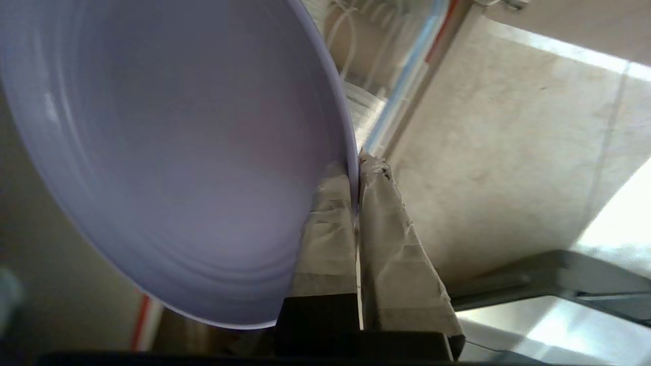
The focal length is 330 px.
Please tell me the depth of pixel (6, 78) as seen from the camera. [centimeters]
16.3 cm
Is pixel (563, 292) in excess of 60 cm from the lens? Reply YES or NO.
NO
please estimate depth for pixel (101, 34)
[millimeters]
171 mm
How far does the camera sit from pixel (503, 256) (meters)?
0.647 m
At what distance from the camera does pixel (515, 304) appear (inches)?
17.6 in
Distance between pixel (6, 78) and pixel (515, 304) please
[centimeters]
55.5 cm
